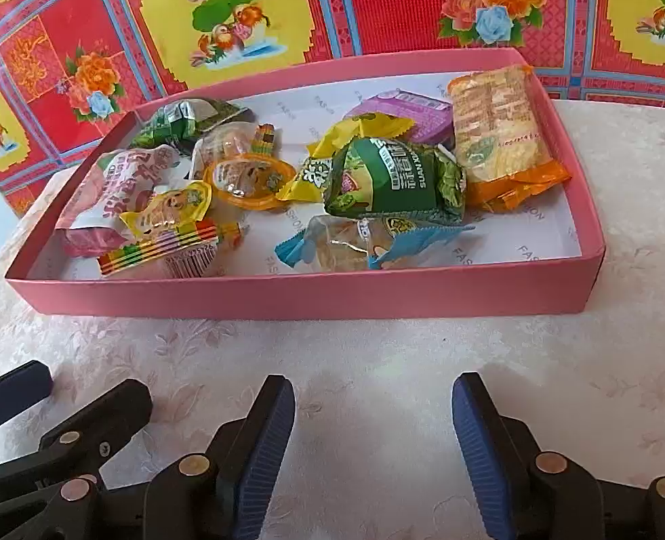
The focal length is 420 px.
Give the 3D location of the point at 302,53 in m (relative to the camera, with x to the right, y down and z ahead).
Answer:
(-0.022, -0.139, 0.242)

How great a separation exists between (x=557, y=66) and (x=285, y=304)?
22.3cm

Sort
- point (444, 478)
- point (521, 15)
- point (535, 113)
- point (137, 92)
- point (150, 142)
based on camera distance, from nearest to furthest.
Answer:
point (444, 478), point (535, 113), point (521, 15), point (150, 142), point (137, 92)

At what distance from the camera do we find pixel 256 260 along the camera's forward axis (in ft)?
0.60

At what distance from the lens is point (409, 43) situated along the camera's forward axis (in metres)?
0.23

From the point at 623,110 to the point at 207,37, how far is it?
0.896 feet

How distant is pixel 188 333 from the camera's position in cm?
16.7

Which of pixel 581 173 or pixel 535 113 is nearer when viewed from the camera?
pixel 581 173

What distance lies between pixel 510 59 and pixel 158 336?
241mm

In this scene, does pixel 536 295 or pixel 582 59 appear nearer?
pixel 536 295

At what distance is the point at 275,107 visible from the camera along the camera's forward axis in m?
0.27

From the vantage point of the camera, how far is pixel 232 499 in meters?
0.07

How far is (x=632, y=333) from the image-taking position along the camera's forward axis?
11.9 centimetres

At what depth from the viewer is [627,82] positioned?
0.20m

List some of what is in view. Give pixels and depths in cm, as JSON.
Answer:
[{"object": "long orange packet", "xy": [500, 126], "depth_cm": 16.0}, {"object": "rainbow-striped packet", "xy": [171, 242], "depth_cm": 14.9}, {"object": "pink packet", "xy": [117, 201], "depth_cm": 19.5}, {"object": "green packet", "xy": [395, 182], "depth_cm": 13.9}, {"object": "shallow pink box", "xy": [306, 297], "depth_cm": 14.0}]

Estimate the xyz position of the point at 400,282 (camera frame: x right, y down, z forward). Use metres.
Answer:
(0.021, 0.004, 0.126)

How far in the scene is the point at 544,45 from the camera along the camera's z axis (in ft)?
0.67

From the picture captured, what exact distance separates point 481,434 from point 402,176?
0.294 feet
